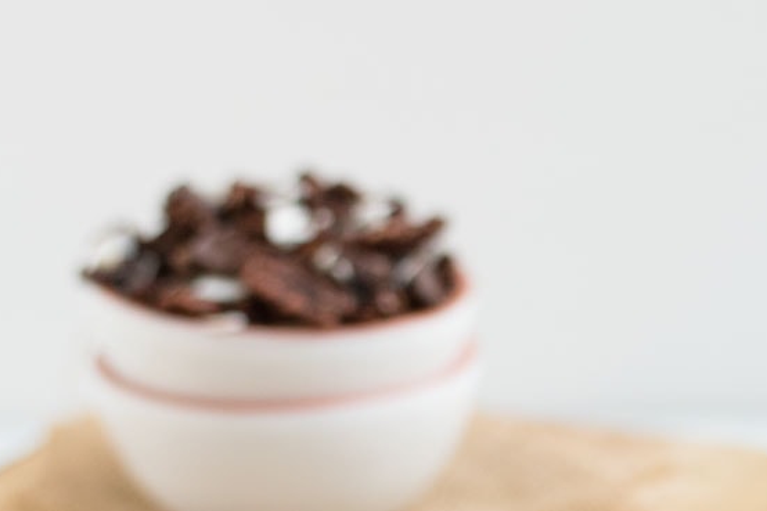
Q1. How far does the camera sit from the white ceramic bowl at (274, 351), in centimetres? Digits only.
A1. 94

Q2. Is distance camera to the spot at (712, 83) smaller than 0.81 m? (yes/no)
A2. no

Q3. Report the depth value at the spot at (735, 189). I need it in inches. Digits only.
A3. 49

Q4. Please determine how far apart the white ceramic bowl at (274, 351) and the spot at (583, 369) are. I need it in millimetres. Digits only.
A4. 347

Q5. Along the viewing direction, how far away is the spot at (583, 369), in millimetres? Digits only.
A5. 1282

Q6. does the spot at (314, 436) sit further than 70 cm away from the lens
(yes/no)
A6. yes

